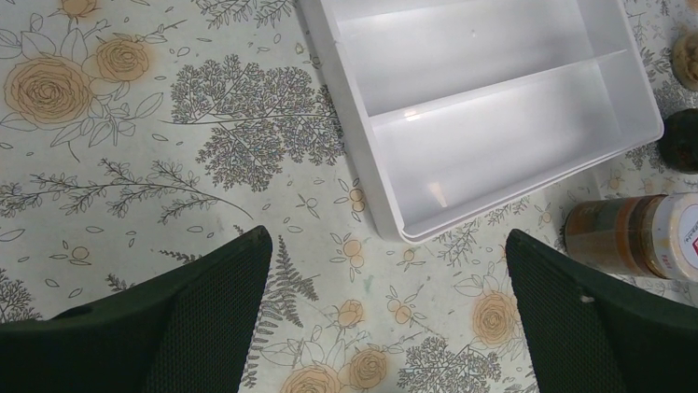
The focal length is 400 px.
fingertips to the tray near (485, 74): 22.7 cm
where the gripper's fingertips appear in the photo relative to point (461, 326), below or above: above
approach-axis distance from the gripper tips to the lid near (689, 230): 6.6 cm
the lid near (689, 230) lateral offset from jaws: 19.8 cm right
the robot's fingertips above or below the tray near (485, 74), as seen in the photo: below
